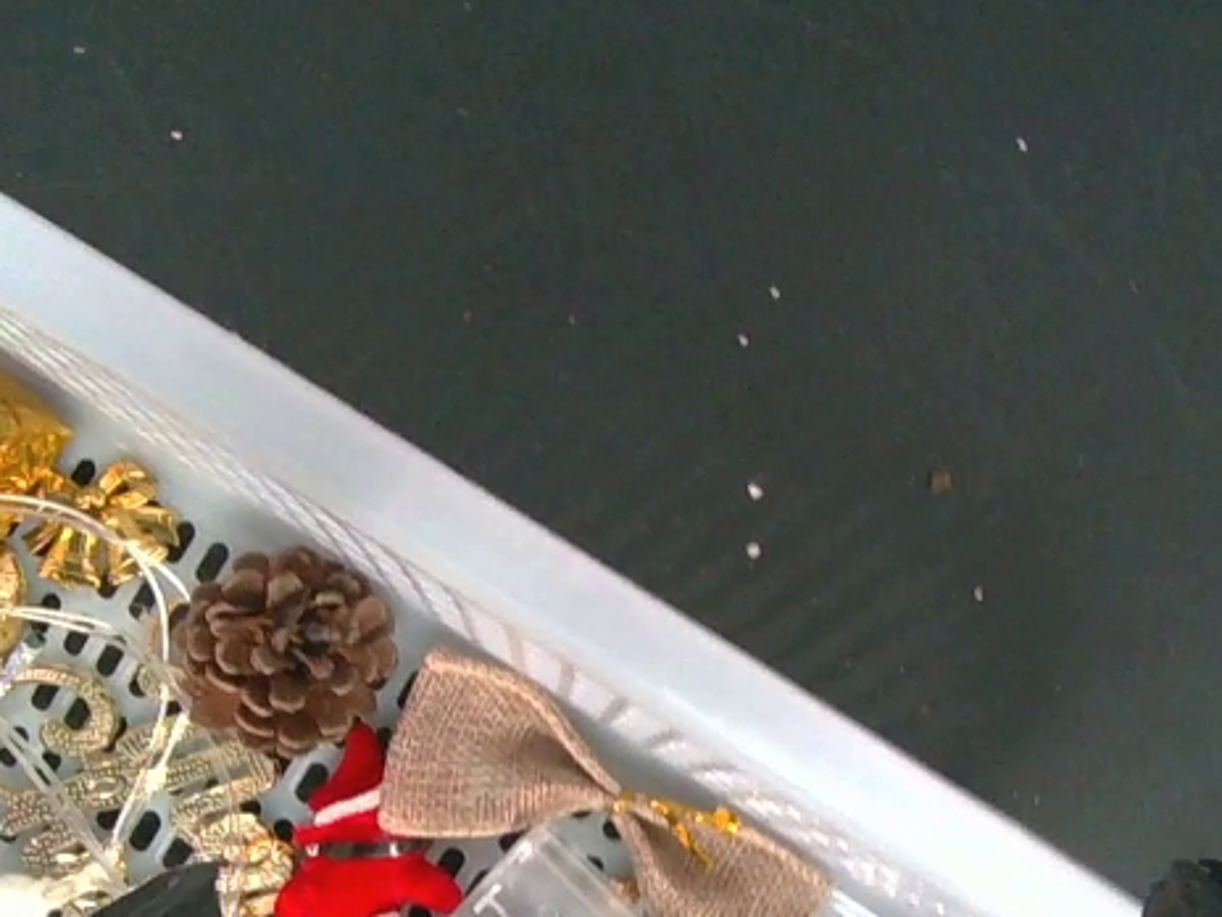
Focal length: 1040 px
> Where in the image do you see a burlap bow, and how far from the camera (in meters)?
(488, 754), 0.23 m
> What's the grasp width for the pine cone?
~0.04 m
